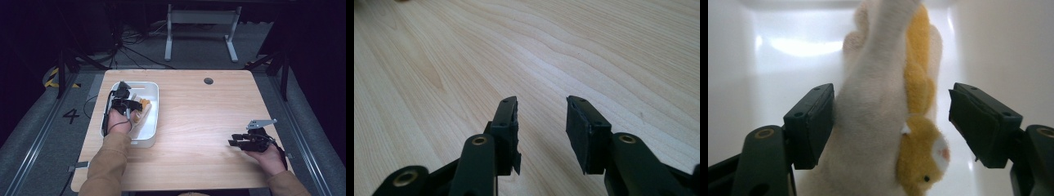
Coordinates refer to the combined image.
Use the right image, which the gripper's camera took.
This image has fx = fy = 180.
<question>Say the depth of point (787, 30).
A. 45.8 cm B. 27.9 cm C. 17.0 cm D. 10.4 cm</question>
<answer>C</answer>
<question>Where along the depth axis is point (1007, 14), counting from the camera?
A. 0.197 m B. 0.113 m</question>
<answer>A</answer>
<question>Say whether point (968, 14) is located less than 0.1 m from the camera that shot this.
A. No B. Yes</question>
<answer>A</answer>
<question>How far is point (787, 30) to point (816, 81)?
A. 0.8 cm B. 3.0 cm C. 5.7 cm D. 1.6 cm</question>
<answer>C</answer>
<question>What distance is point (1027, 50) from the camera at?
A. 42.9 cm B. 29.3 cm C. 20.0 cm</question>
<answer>C</answer>
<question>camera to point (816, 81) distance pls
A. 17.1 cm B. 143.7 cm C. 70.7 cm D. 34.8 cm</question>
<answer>A</answer>
